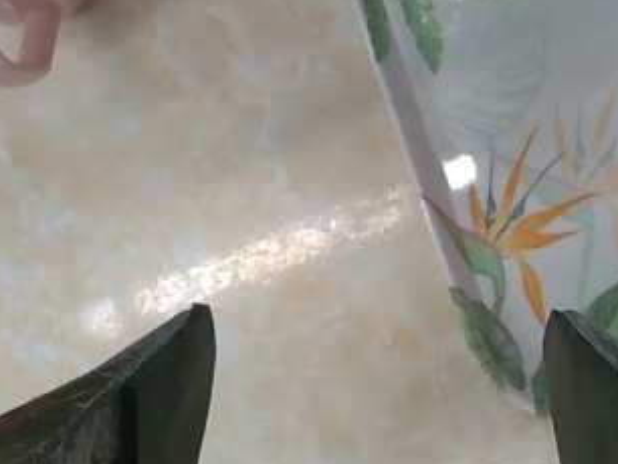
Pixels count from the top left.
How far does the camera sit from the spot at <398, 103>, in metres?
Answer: About 0.325 m
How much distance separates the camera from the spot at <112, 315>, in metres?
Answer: About 0.353 m
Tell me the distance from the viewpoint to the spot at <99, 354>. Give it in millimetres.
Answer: About 354 mm
